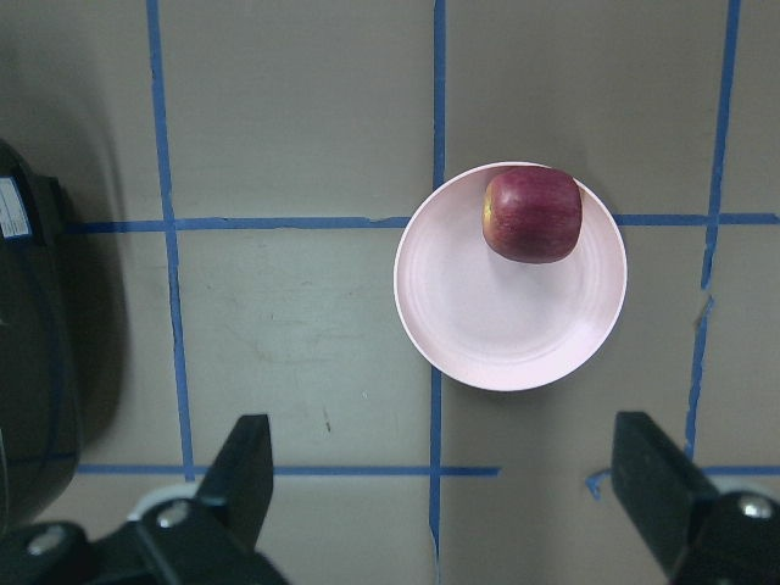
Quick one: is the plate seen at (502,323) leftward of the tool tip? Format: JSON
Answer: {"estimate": false}
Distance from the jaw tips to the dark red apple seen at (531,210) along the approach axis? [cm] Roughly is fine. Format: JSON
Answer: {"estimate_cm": 28}
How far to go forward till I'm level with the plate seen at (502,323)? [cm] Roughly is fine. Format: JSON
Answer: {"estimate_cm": 35}
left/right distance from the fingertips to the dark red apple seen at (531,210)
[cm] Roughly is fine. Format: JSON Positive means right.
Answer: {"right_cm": 8}
